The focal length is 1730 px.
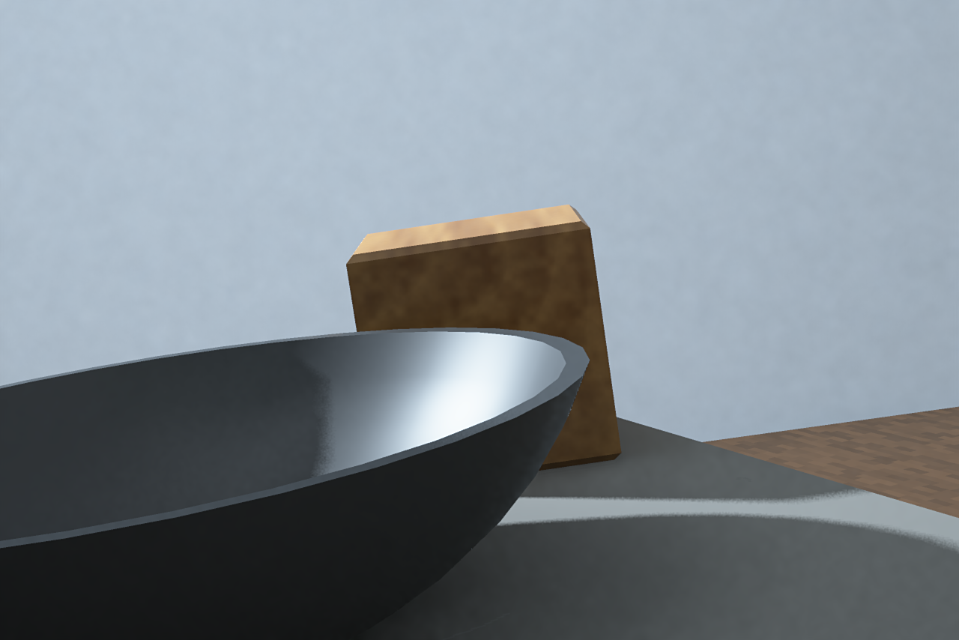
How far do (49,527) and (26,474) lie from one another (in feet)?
0.036

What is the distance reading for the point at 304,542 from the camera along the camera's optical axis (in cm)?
17.4

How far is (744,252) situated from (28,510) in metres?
3.011

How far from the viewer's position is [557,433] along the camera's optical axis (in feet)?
0.681

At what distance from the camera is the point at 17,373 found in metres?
3.285

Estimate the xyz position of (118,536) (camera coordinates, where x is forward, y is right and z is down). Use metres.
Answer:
(0.165, -0.034, 0.021)

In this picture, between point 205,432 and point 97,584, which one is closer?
point 97,584

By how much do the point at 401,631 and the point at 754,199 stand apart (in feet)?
9.983

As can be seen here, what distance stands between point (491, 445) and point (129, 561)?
0.042m

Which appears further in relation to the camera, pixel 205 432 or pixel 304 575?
pixel 205 432

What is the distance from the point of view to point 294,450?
0.268m

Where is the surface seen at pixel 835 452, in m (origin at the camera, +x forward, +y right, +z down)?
(3.039, 0.625, 0.232)

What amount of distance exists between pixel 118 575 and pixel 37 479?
0.342 feet

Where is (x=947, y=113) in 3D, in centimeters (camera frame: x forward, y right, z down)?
(317.0, 85.6, -37.8)

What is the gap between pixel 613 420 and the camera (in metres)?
0.287

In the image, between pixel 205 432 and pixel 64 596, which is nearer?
pixel 64 596

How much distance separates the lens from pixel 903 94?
3168mm

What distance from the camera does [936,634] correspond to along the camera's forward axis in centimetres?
18.6

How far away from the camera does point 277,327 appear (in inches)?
128.31

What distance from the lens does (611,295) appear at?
3234mm

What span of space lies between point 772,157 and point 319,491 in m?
3.085
